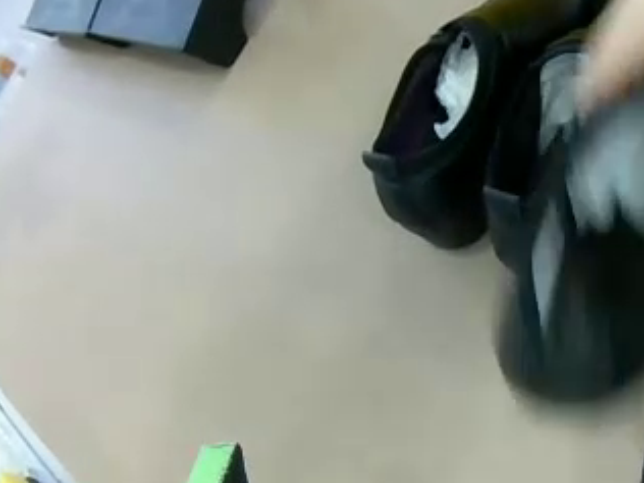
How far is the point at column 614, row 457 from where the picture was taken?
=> 380 millimetres.
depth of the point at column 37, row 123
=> 949 millimetres.
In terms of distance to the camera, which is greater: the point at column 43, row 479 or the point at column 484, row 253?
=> The point at column 43, row 479.
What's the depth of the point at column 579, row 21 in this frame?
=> 477 millimetres.
